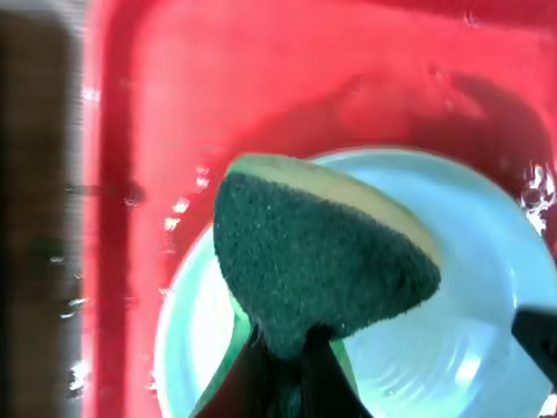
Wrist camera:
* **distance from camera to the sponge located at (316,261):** 8.2 cm.
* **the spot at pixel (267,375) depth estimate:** 7.4 cm.
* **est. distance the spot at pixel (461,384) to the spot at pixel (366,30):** 18.5 cm.
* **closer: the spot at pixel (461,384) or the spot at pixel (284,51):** The spot at pixel (284,51).
